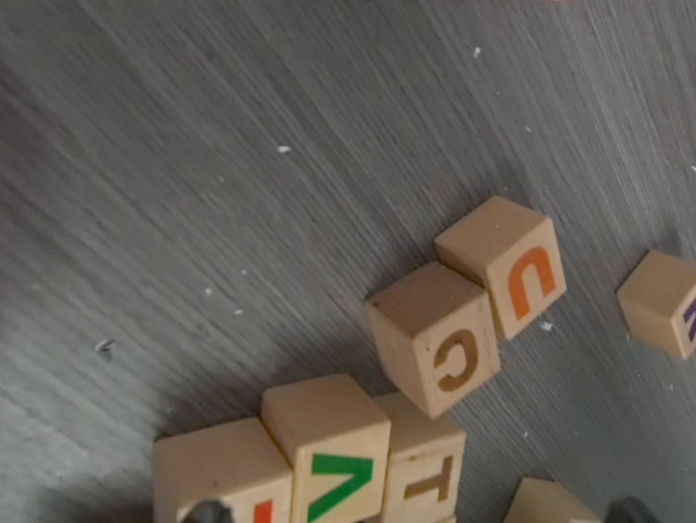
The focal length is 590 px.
Quick check: is the block at (500,245) less than 2 centimeters wide? Return a boolean.
false
Which horizontal direction must the block at (500,245) itself travel to be centred in the picture?
left
